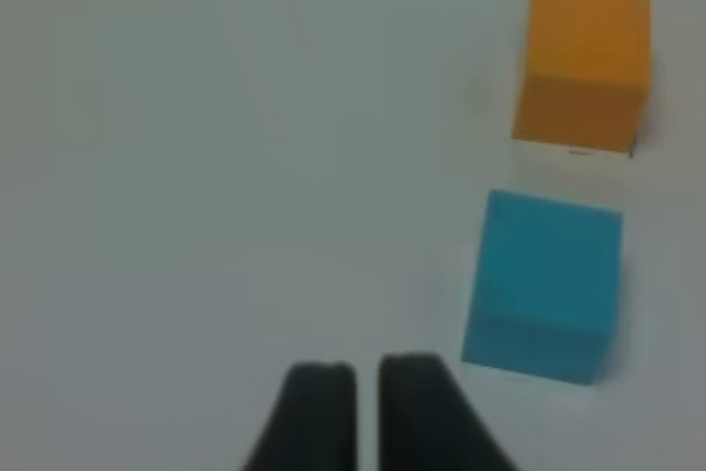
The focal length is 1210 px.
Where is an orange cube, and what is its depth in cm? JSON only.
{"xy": [586, 81], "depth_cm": 39.3}
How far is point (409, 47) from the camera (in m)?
0.447
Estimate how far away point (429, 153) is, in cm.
42.0
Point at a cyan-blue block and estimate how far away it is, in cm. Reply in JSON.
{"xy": [546, 292], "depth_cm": 35.0}
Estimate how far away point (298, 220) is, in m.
0.405
